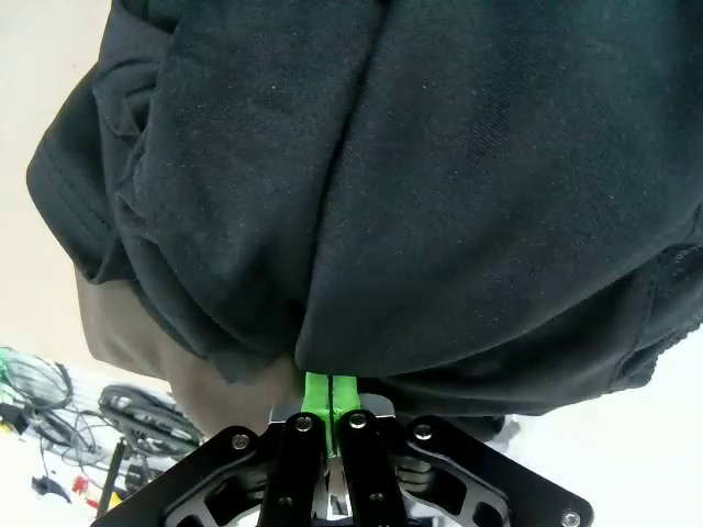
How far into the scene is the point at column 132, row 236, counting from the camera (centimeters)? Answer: ~10.0 cm
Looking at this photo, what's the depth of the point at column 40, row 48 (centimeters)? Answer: ~22.5 cm
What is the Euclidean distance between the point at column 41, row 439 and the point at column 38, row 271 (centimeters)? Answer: ~84.4 cm
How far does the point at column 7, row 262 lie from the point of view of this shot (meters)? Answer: ~0.350 m
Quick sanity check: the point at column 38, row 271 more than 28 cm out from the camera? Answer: Yep
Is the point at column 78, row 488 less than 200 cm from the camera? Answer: Yep
